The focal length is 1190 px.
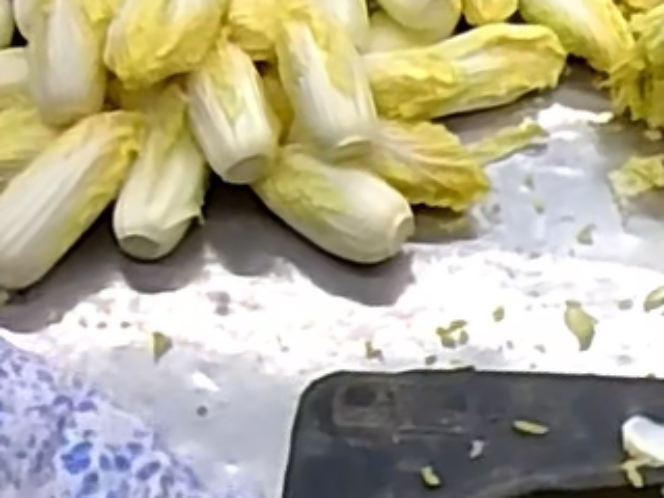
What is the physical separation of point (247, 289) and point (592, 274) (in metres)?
0.209

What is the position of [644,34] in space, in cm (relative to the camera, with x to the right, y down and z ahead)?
(21.1, -14.5, 78.0)

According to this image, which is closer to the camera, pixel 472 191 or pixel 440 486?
pixel 440 486

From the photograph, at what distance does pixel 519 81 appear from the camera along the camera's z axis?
80.3 cm

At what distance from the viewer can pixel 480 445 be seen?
47.8cm

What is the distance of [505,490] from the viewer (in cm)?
46.1

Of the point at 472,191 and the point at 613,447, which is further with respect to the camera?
the point at 472,191

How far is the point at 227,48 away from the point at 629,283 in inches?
11.40

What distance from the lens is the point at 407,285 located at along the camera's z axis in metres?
0.723

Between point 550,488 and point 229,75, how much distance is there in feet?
1.200

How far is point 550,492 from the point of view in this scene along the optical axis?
18.17 inches

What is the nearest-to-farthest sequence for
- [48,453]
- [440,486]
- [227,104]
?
[48,453]
[440,486]
[227,104]

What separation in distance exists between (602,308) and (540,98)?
0.591ft

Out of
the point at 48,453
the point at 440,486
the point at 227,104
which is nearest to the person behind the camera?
the point at 48,453

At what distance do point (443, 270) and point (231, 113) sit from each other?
16.0 centimetres

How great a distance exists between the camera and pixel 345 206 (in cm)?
70.8

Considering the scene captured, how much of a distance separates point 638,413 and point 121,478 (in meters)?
0.216

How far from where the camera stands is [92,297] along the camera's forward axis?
712mm

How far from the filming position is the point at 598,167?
781mm

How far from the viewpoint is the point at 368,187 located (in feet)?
2.330

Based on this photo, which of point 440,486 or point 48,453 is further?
point 440,486

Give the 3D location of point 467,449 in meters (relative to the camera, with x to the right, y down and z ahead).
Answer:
(0.054, 0.079, 0.477)

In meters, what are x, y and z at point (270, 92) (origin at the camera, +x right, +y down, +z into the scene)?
(-0.039, -0.102, 0.773)
